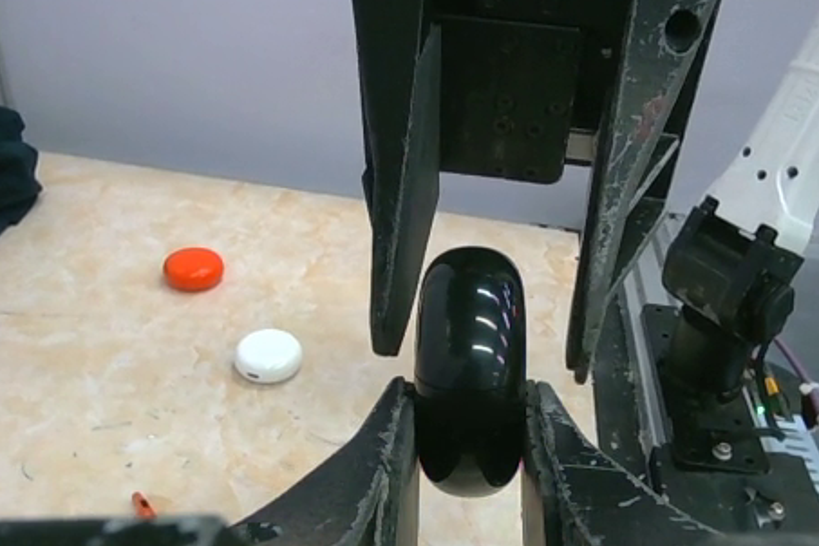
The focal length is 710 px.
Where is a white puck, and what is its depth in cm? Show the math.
Location: (266, 351)
Endpoints: (235, 356), (301, 356)
Size in the image = 301 - 235 = 66 px
True size ~ 4.6 cm
Depth = focal length * true size / size in the image = 710 * 4.6 / 66 = 49.5 cm
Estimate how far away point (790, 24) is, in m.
0.709
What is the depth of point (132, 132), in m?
0.823
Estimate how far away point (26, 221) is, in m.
0.650
